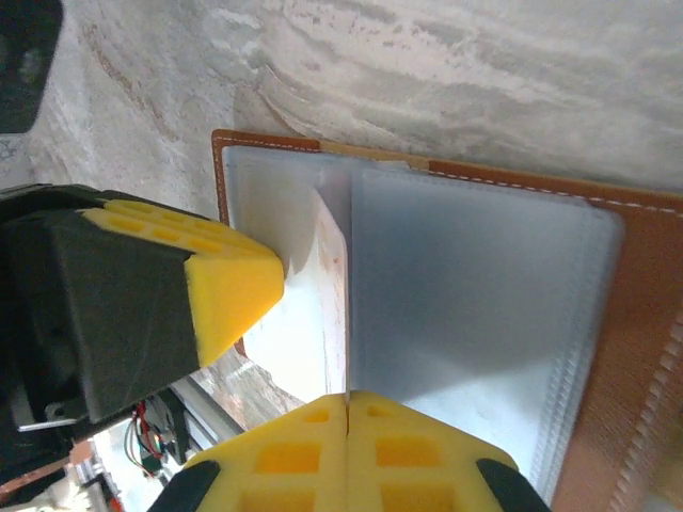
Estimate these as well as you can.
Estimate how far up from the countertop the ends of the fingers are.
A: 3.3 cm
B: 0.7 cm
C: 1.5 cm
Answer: A
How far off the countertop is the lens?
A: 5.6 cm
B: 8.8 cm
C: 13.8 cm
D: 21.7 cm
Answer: B
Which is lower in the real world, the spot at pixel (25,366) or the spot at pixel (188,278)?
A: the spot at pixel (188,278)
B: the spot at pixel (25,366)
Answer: A
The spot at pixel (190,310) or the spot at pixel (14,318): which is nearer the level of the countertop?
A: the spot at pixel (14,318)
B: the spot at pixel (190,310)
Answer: B
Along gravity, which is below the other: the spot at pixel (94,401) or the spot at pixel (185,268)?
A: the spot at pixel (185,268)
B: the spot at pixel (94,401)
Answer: A
